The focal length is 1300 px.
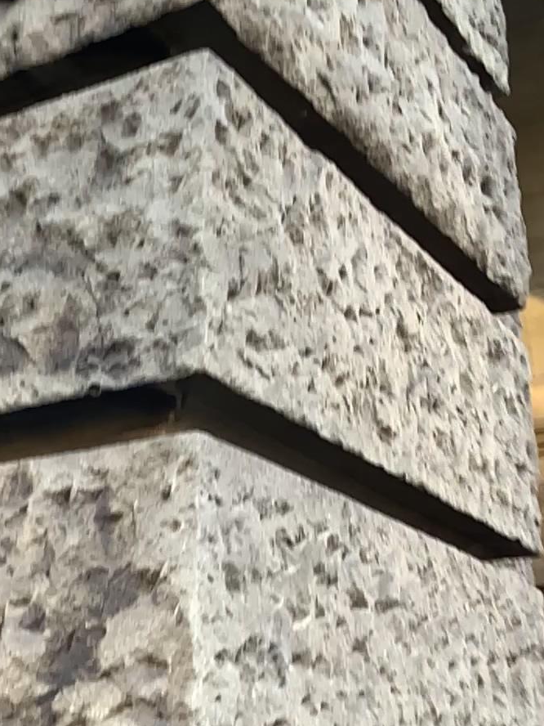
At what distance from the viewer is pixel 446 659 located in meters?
2.03

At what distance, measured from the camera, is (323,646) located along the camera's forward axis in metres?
1.69

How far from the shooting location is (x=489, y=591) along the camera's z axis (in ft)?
7.40

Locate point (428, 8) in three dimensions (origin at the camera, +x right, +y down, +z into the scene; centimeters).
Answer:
(30, -68, 252)

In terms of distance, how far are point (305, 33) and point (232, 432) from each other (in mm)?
645

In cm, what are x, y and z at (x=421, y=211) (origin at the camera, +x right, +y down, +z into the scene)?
(26, -26, 228)

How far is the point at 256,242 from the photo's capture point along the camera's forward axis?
1.71m

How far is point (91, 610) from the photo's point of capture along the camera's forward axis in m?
1.50

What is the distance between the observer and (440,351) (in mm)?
2245

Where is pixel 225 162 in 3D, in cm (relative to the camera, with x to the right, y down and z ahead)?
(-6, -26, 171)

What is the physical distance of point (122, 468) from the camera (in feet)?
5.09

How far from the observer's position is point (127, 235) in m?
1.64

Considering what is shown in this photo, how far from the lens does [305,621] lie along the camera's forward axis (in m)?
1.66
